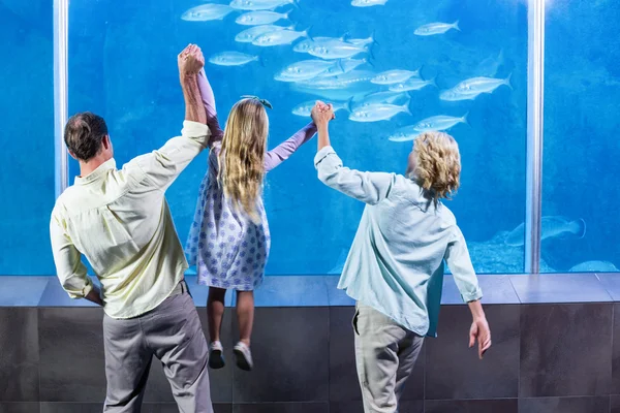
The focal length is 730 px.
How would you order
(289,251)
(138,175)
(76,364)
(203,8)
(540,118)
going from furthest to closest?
(289,251), (203,8), (540,118), (76,364), (138,175)

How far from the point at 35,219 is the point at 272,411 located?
2.27 metres

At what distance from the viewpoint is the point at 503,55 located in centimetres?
620

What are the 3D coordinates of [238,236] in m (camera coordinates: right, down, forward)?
(-0.30, 0.13, 3.04)

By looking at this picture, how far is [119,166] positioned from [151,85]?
2.89 feet

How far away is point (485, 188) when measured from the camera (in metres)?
6.78

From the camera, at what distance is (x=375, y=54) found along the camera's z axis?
6062 millimetres

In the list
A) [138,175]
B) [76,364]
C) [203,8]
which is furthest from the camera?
[203,8]

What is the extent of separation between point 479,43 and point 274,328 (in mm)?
3109

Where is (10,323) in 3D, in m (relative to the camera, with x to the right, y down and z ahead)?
(-1.54, 0.60, 3.74)

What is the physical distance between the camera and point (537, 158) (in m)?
4.68

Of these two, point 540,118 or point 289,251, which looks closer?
point 540,118

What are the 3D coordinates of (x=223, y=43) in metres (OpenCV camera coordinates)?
(-0.72, -1.36, 6.09)

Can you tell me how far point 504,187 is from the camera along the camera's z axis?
233 inches

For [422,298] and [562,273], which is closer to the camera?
[422,298]

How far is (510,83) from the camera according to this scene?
20.4 ft

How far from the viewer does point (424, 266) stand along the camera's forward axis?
289 centimetres

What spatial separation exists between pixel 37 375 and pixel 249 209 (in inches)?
64.8

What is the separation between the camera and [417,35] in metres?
6.24

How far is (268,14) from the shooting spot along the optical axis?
594 centimetres

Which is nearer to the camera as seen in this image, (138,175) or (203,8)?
(138,175)

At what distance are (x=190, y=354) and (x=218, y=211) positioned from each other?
2.08 feet

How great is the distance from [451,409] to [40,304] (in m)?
2.23
